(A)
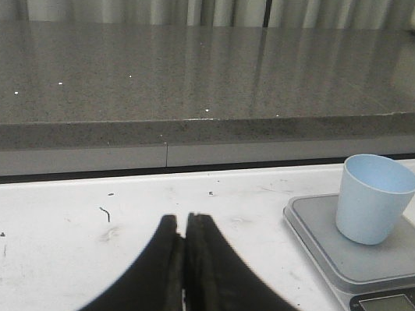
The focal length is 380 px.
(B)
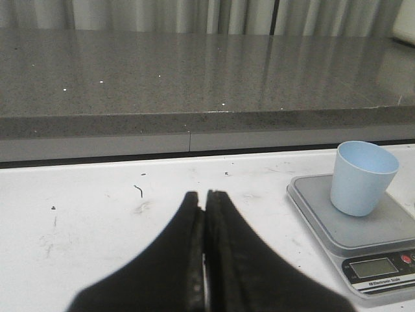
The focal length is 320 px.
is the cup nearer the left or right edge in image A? Right.
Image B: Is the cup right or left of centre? Right.
